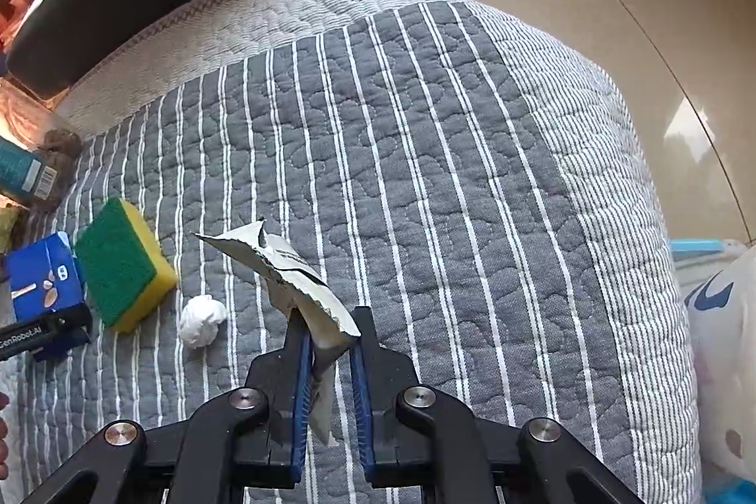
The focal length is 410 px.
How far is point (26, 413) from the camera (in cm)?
27.2
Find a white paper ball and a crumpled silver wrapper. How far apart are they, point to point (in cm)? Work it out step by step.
White paper ball: at (202, 322), depth ≈ 22.3 cm
Crumpled silver wrapper: at (289, 274), depth ≈ 11.7 cm
Gap in the image plane ≈ 7.7 cm
Depth gap = 22.3 - 11.7 = 10.6 cm
Straight-line distance = √(gap in the image plane² + depth gap²) = √(7.7² + 10.6²) = 13.1 cm
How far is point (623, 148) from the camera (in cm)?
20.0
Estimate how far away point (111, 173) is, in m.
0.329
